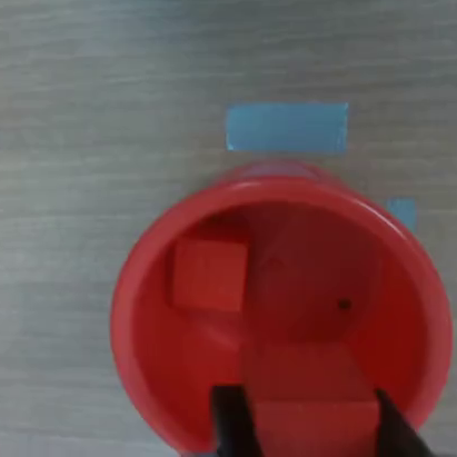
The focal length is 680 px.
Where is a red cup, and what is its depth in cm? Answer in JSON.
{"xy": [141, 367], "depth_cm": 20.6}
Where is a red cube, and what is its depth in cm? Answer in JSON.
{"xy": [308, 403], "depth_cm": 13.5}
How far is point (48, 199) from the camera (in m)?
0.274
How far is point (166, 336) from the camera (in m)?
0.236
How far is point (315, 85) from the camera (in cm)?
24.7
